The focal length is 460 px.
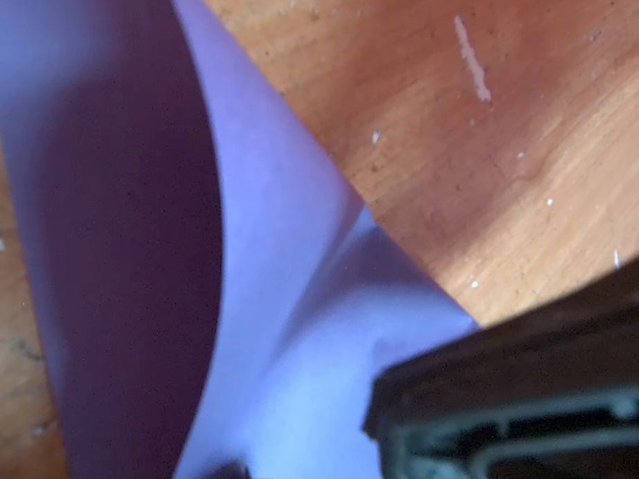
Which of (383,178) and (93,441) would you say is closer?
(93,441)

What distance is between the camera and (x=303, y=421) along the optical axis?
0.336 feet

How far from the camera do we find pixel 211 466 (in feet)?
0.28

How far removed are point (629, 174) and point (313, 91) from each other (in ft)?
0.68

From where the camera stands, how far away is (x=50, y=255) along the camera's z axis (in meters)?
0.07

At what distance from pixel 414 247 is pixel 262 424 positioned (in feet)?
0.21

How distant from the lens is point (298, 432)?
0.333ft

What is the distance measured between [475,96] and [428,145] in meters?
0.03

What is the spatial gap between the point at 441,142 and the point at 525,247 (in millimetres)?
61

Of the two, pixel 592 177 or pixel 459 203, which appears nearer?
pixel 459 203

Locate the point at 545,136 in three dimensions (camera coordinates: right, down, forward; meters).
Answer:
(0.081, -0.036, 0.187)

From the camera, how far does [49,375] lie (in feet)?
0.23

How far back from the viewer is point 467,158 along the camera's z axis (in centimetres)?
15.1

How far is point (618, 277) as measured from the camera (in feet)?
0.25

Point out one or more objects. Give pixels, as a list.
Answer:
- purple paper (96,163)

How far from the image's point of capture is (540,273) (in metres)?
0.19

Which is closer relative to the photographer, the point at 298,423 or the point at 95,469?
the point at 95,469

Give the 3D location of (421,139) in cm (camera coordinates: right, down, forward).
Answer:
(2.7, -2.6, 13.4)
